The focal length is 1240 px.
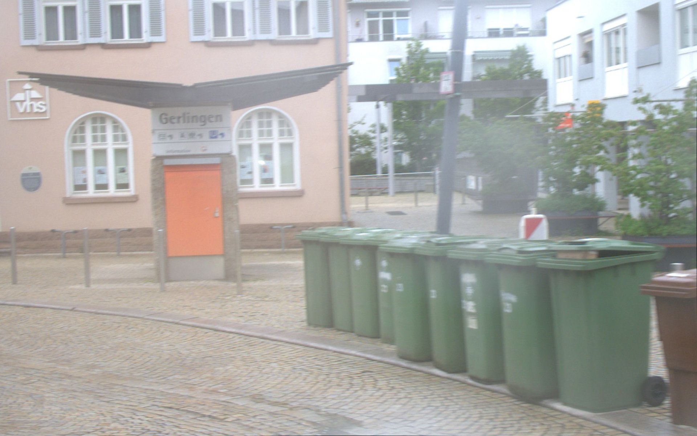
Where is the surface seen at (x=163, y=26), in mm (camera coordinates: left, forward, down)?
(4374, 29790, -4441)

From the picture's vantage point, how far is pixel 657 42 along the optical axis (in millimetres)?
35881

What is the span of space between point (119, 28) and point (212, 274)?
11.6m

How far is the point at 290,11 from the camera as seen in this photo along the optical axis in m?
30.3

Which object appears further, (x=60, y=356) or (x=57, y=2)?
(x=57, y=2)

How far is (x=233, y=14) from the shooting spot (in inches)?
1193

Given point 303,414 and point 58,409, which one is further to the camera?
point 58,409

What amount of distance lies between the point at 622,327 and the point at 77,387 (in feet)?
17.8

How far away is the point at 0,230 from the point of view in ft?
108

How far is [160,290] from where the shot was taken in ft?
64.3

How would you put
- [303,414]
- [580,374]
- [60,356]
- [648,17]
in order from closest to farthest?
[580,374] < [303,414] < [60,356] < [648,17]

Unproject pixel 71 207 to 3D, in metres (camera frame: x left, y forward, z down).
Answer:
(6.62, 29.96, -0.14)

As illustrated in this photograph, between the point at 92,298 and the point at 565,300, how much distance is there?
11192mm

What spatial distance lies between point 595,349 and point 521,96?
2488 inches

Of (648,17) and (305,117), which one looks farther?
(648,17)

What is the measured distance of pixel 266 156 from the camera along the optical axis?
99.9ft

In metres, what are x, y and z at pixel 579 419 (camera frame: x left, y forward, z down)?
(-1.54, 8.22, 1.35)

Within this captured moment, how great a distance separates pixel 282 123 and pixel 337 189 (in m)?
2.13

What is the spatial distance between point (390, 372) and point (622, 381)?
317cm

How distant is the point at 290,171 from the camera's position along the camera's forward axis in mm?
30485

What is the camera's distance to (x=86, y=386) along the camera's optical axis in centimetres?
1110

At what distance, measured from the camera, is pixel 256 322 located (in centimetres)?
1457

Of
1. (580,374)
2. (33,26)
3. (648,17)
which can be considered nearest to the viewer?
(580,374)
